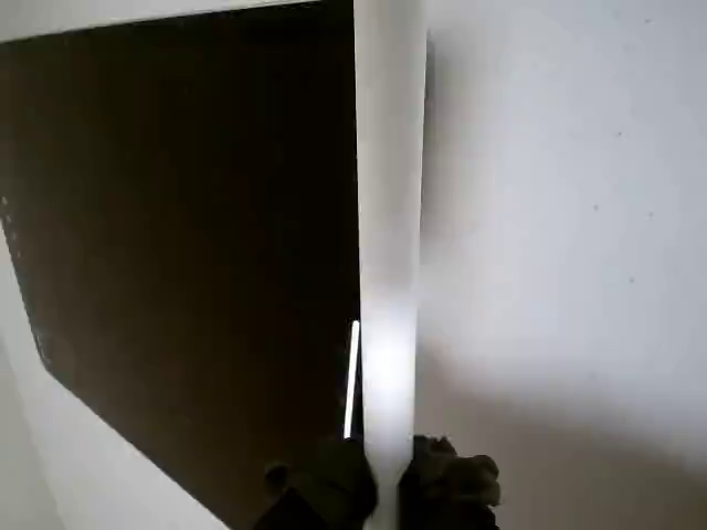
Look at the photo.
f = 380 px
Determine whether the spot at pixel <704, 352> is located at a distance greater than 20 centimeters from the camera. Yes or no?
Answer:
No
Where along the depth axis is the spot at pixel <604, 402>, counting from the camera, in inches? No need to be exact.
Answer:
Along the camera's viewing axis, the spot at pixel <604, 402> is 4 inches out.
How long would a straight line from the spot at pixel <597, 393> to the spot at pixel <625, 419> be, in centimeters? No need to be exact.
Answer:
The distance separating the spot at pixel <597, 393> and the spot at pixel <625, 419> is roughly 1 centimeter.
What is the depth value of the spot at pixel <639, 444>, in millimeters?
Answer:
The range from the camera to the spot at pixel <639, 444> is 104 millimeters.
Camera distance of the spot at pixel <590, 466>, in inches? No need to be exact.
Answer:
The distance from the camera to the spot at pixel <590, 466> is 4 inches.
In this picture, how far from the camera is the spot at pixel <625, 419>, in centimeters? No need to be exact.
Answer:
The depth of the spot at pixel <625, 419> is 10 centimeters.
